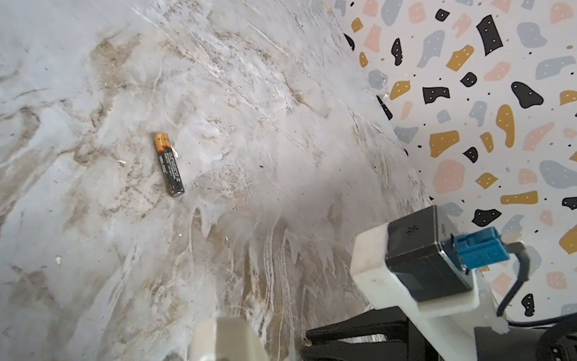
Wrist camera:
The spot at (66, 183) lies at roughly 166 millimeters from the camera.
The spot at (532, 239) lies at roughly 647 millimeters from the camera.
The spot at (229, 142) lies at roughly 286 millimeters from the camera.
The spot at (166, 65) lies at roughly 265 millimeters from the camera.
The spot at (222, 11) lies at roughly 365 millimeters from the camera.
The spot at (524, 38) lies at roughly 598 millimeters from the camera.
